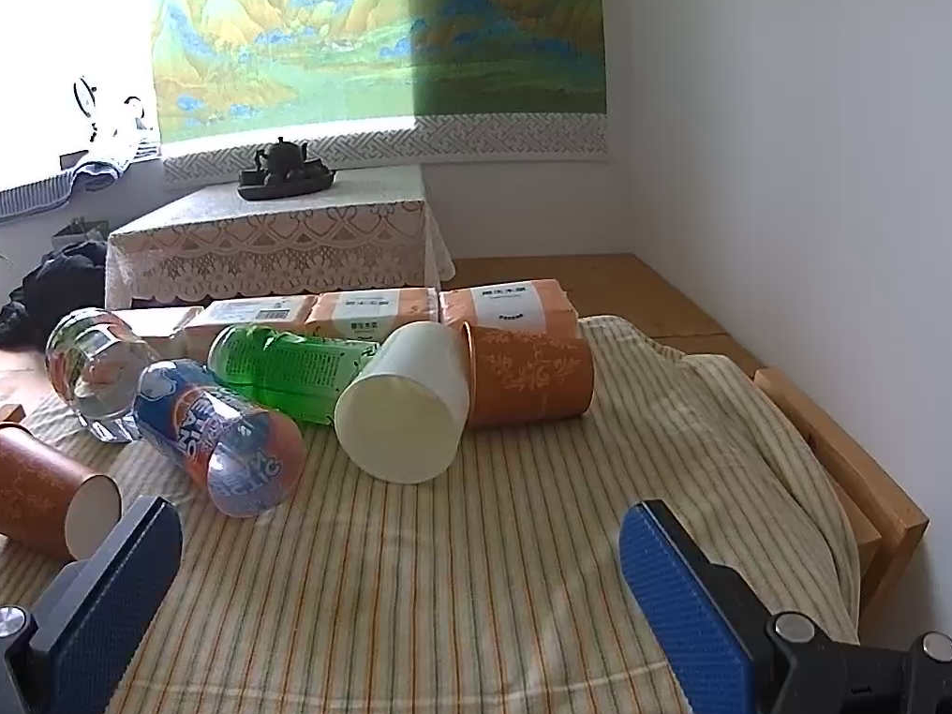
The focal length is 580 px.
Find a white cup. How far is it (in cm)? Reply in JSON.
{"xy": [403, 412], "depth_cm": 33.1}
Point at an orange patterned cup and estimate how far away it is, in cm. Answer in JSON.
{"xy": [523, 374], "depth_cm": 36.8}
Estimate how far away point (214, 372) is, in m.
0.41
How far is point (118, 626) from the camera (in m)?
0.08
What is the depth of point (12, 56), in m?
2.10
